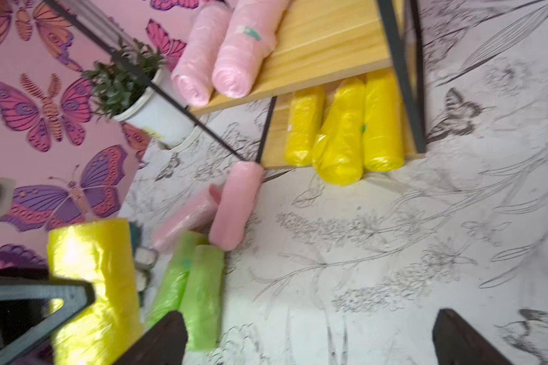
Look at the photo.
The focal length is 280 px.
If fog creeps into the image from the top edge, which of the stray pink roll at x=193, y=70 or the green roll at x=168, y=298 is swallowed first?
the stray pink roll
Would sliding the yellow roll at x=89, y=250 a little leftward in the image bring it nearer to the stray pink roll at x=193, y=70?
no
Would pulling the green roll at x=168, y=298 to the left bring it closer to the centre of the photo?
no
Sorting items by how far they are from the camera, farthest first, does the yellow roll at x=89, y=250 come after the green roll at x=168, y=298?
yes
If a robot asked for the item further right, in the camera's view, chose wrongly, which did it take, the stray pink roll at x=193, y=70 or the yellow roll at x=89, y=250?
the yellow roll
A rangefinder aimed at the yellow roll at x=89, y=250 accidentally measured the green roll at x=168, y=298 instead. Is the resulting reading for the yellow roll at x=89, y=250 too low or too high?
too high
